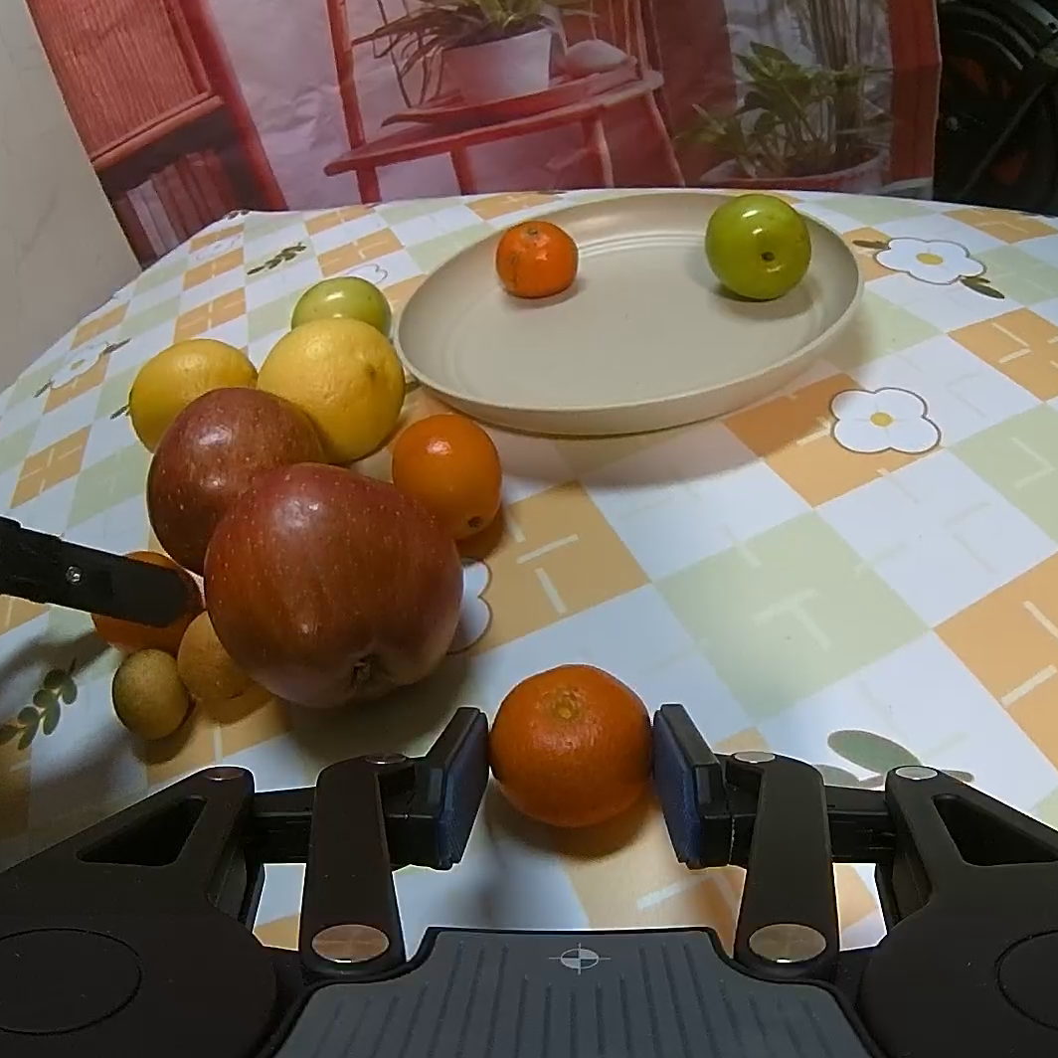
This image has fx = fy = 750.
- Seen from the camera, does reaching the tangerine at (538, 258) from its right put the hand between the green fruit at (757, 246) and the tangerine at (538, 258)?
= yes
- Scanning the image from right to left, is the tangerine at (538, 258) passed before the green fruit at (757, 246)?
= no
